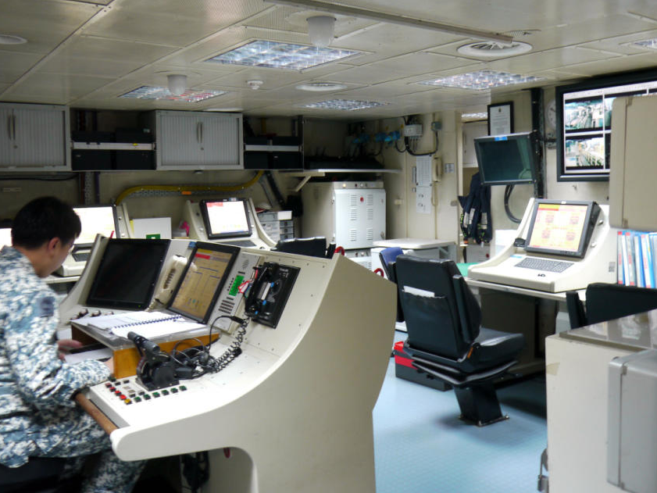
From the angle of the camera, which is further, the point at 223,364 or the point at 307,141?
the point at 307,141

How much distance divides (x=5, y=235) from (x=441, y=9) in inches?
155

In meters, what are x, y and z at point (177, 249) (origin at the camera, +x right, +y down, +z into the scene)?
(-0.71, 0.01, 2.81)

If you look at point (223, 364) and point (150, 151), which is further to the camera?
point (150, 151)

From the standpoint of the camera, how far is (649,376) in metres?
0.97

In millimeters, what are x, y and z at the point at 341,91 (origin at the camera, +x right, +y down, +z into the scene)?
(103, -1208, 4651)

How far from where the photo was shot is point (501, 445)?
3221 millimetres

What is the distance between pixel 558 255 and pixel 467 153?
4.23m

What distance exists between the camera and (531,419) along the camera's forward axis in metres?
3.57

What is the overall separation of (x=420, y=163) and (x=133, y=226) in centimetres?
305

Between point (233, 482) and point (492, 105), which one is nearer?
point (233, 482)

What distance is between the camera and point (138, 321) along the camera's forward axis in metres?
2.48

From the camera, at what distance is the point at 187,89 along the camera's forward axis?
436 centimetres

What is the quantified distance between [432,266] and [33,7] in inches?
84.2

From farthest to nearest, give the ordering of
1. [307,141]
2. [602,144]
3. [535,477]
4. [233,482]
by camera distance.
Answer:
[307,141]
[602,144]
[535,477]
[233,482]

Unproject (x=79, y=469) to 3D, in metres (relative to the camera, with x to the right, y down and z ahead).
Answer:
(-0.91, 0.82, 2.18)

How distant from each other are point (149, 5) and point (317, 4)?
2.17 ft

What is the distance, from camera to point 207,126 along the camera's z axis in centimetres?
561

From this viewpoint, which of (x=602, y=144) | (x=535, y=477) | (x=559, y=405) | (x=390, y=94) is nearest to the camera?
(x=559, y=405)

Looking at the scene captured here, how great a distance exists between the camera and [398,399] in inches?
154

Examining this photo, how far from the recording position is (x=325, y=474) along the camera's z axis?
2.12m

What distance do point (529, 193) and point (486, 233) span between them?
830mm

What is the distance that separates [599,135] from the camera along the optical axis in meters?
4.12
